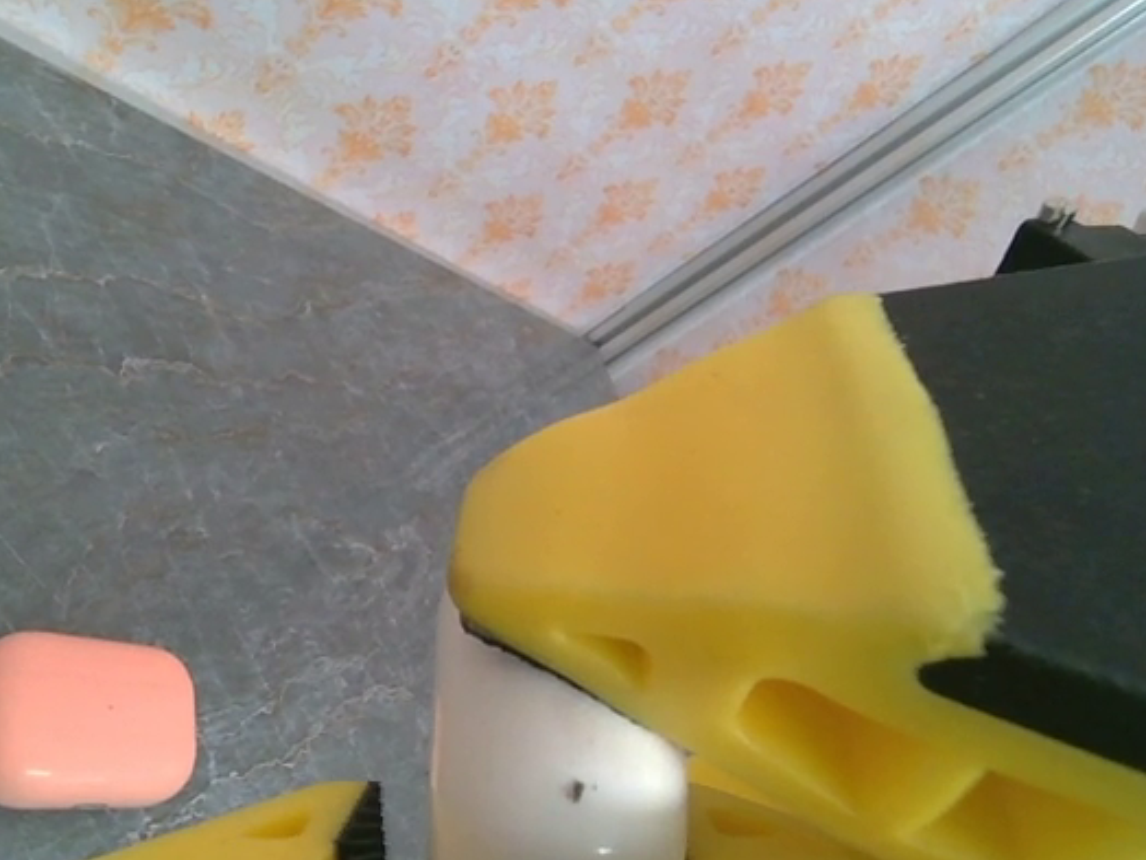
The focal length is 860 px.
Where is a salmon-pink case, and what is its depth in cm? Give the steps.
Position in the image: (77, 721)
Opposite edges: (79, 637), (79, 806)
Apparent span = 806 - 637 = 169 px
Physical span ≈ 4.3 cm
Distance from the camera = focal length × physical span / apparent span = 860 × 4.3 / 169 = 21.9 cm
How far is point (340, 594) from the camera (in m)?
0.346
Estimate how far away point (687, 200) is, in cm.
66.7
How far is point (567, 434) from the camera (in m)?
0.070
